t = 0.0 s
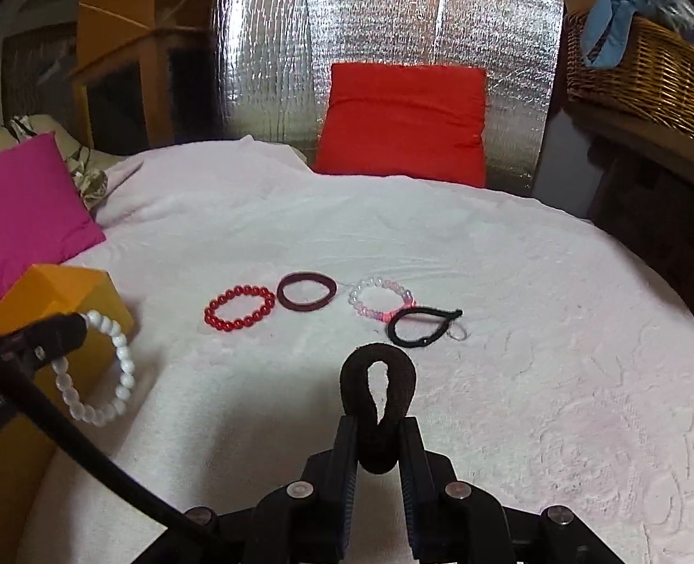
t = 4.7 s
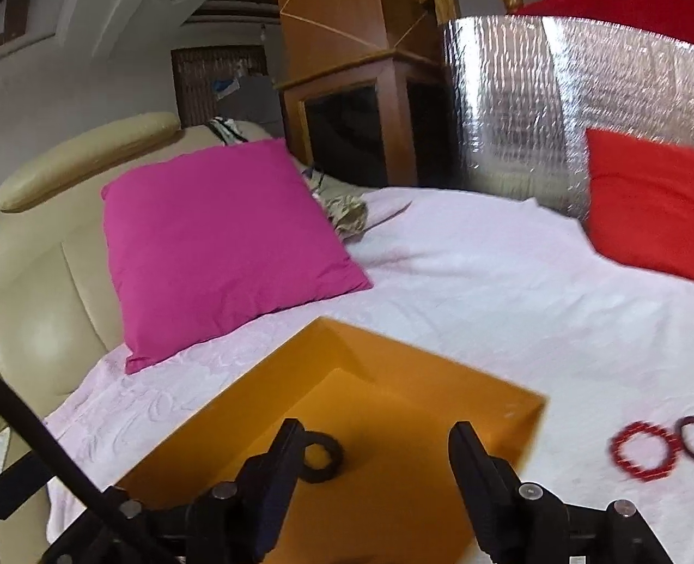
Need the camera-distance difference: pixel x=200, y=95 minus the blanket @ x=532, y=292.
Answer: Pixel x=200, y=95 sits 135.2 inches further back.
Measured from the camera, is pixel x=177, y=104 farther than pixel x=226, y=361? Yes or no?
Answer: Yes.
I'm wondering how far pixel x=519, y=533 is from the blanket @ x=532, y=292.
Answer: Just about 16.8 inches.
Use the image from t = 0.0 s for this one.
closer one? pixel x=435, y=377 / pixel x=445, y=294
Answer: It looks like pixel x=435, y=377 is nearer.
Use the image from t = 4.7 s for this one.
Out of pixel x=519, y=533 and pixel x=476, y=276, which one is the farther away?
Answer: My answer is pixel x=476, y=276.
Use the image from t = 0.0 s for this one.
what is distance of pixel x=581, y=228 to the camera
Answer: About 19.2 inches.
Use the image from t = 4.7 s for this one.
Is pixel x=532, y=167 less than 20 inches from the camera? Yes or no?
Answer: No.
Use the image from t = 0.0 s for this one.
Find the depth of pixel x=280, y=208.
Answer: Somewhere near 19.5 inches.
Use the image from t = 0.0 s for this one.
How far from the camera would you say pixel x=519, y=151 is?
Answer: Roughly 32.9 inches from the viewpoint.
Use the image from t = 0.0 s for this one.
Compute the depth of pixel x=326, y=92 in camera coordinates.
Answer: It's about 34.6 inches away.
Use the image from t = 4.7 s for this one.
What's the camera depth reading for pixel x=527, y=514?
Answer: I'd say 2.2 inches.
